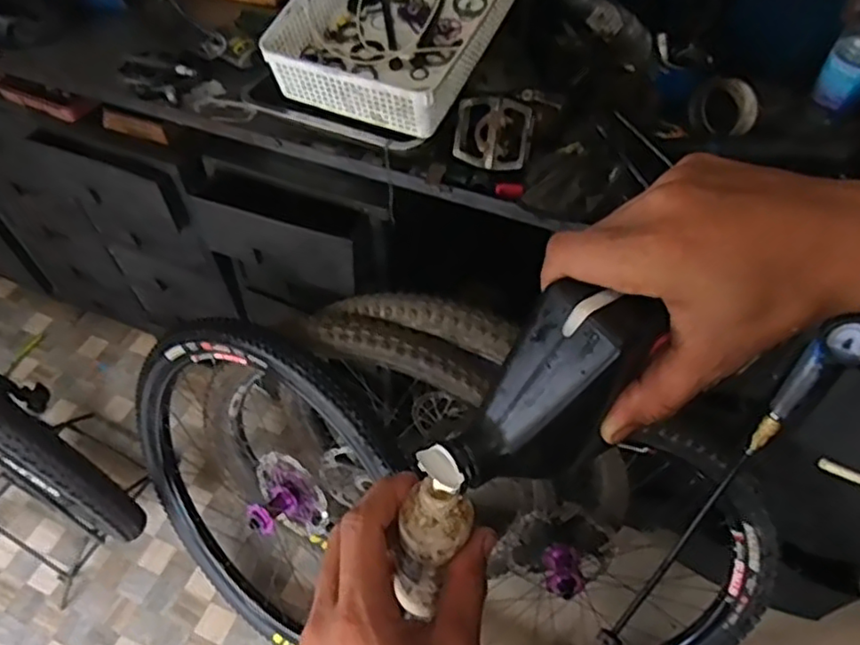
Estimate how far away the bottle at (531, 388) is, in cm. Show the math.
Edges: (618, 293), (461, 492)
Physical size ≈ 12.3 cm
Size in the image = √((618 − 461)² + (492 − 293)²) = 253 px
Focal length ≈ 660 px
Depth = focal length × physical size ÷ size in the image = 660 × 12.3 ÷ 253 = 32.1 cm
